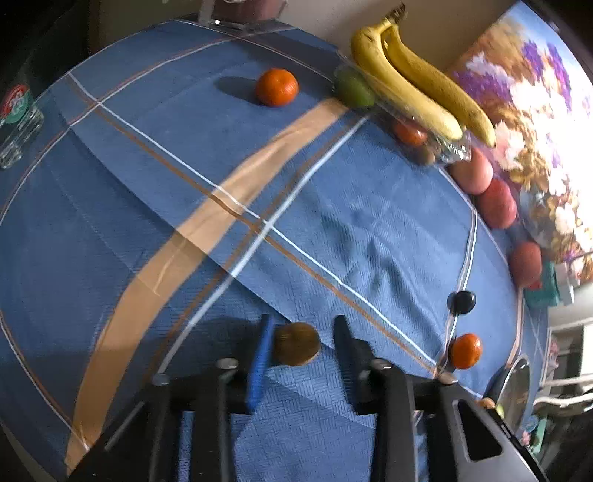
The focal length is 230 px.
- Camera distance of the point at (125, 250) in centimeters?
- 11.1 cm
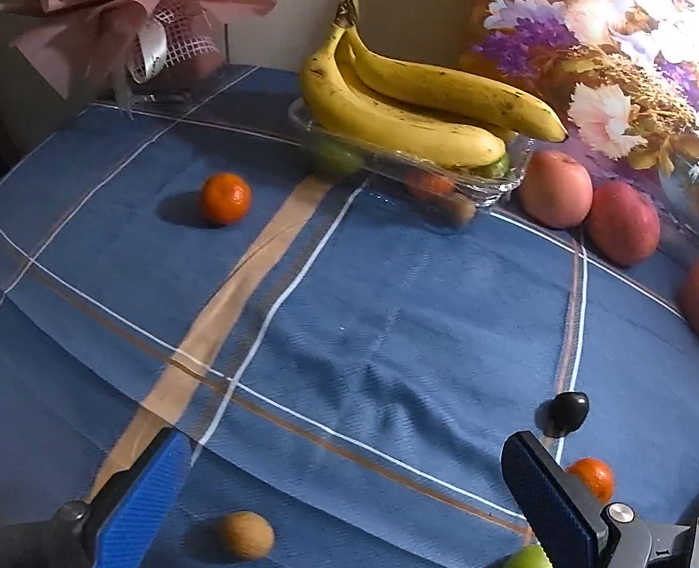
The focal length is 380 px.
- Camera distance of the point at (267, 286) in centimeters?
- 24.3 cm
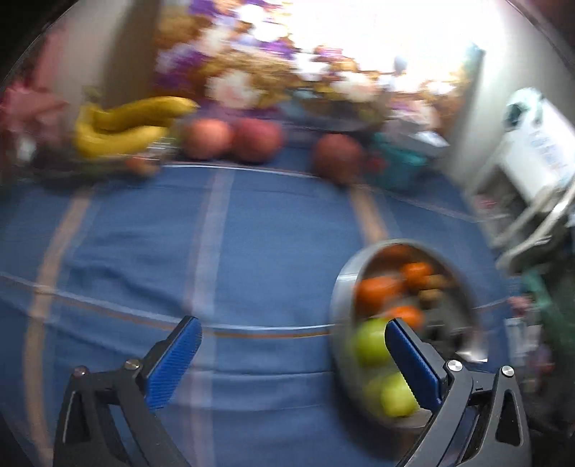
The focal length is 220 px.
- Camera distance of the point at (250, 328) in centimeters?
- 18.4 cm
